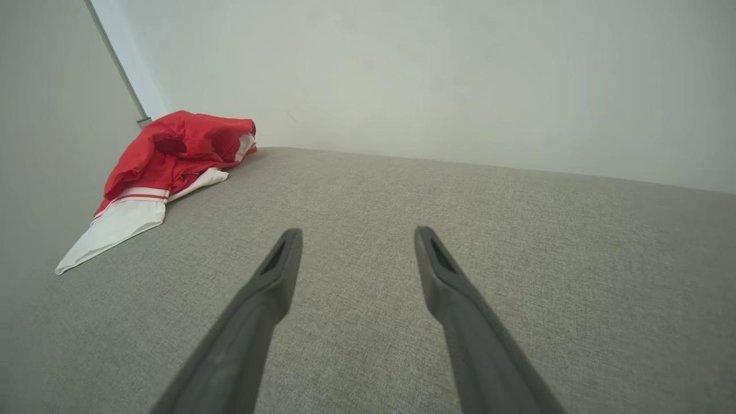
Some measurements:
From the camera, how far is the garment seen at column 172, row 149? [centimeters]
39.4 centimeters.
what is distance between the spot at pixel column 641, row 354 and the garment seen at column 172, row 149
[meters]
Looks like 0.520 meters.
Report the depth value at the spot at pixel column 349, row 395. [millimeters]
I'd say 158 millimeters.
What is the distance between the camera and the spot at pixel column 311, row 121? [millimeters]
Depth: 657 millimeters.
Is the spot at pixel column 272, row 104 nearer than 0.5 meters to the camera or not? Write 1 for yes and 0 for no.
0
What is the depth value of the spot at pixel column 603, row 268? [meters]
The depth is 0.195 meters.
